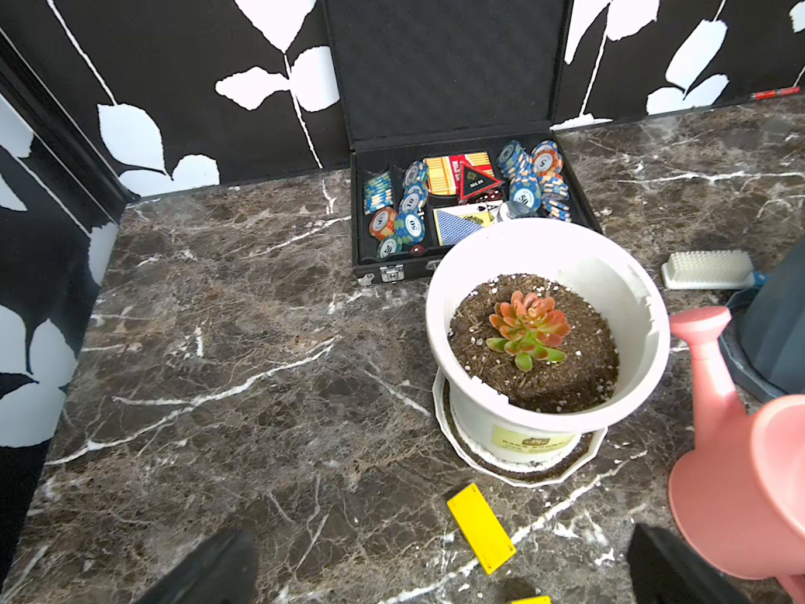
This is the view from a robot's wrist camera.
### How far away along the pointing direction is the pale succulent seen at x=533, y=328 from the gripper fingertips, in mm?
201

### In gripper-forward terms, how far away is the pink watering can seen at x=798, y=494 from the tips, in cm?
9.7

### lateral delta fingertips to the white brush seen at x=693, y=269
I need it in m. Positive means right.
+0.278

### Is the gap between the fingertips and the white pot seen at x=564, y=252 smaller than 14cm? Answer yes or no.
No

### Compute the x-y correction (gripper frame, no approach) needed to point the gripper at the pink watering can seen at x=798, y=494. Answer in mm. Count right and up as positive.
(+207, -97)

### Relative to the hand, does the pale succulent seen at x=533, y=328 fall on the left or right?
right

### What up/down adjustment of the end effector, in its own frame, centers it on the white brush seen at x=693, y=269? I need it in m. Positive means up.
-0.059

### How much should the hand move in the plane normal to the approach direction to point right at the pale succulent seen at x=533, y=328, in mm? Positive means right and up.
(+71, -50)

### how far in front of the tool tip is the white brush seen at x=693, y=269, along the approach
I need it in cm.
34.6

